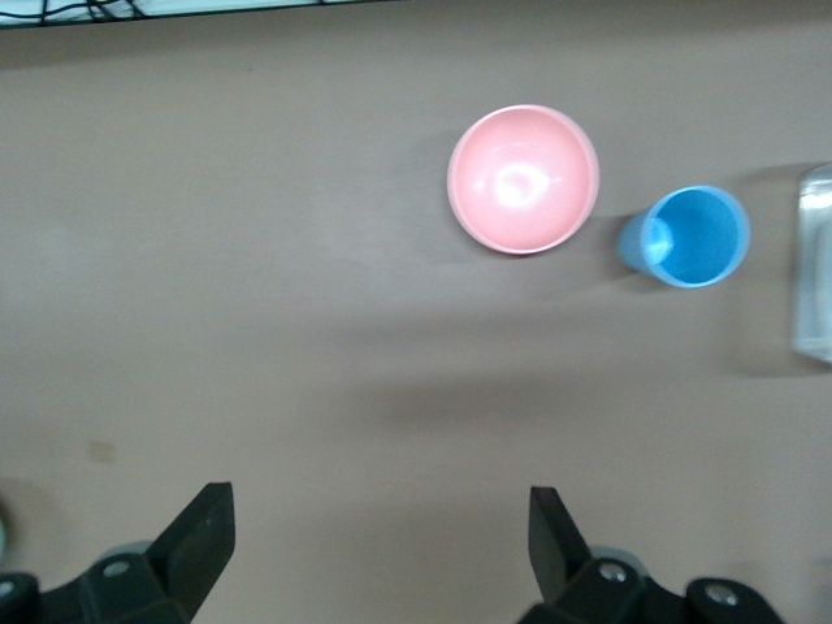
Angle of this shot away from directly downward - 6 deg
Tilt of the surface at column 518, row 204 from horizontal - 4 deg
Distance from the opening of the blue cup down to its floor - 104 millimeters
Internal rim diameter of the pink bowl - 123 millimeters
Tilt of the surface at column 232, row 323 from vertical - 90 deg
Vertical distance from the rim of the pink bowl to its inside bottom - 40 millimeters
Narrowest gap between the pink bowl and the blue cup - 32 millimeters
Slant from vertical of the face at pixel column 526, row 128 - 41 deg
